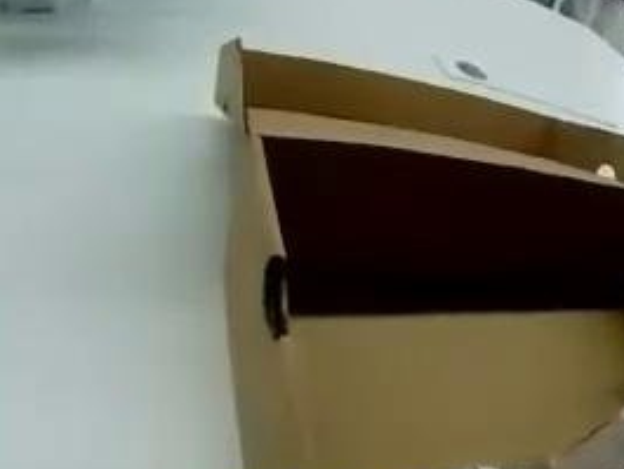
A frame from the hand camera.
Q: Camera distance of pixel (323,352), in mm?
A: 229 millimeters
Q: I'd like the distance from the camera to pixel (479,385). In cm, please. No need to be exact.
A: 24 centimeters
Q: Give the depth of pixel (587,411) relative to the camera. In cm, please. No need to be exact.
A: 24 centimeters
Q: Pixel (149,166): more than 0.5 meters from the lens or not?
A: no
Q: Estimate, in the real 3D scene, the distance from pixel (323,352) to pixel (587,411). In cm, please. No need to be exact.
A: 16 centimeters
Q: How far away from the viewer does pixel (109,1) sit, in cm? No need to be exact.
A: 46 centimeters
